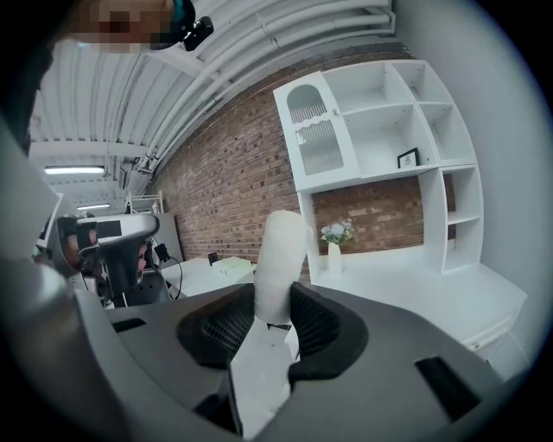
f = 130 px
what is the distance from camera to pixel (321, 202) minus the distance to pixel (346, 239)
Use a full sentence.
From the viewpoint, pixel (321, 202) is farther than pixel (346, 239) by approximately 21.8 centimetres.
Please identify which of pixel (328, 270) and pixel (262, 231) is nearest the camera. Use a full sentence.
Between pixel (328, 270) and pixel (262, 231), the one closer to the camera is pixel (328, 270).
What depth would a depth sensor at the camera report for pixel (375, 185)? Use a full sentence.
Pixel (375, 185) sits 69.0 centimetres from the camera.
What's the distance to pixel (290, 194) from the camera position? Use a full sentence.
In camera coordinates, pixel (290, 194) has a depth of 96.3 centimetres.
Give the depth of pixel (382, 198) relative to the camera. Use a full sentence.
Pixel (382, 198) is at a depth of 68.0 centimetres.
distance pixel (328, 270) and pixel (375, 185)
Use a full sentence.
The 3D distance between pixel (328, 270) and pixel (375, 185) comes to 61.6 centimetres.
